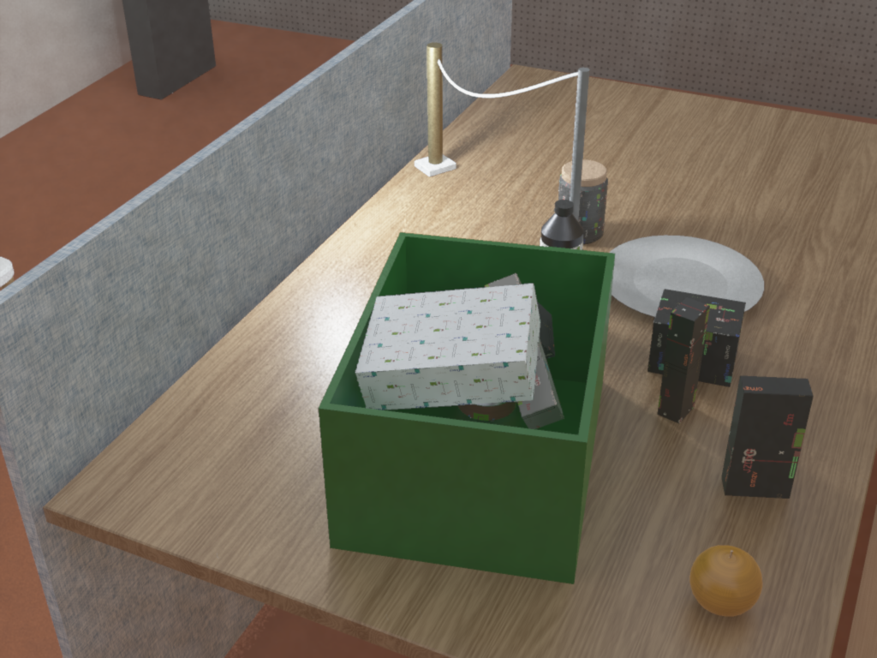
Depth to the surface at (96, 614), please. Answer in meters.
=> 1.65 meters
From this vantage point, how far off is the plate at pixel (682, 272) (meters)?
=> 1.91 meters
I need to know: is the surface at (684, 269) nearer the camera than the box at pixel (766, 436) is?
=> No
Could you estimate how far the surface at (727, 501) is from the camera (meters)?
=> 1.46 meters
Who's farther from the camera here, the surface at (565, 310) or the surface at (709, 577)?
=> The surface at (565, 310)
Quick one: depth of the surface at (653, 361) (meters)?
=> 1.67 meters
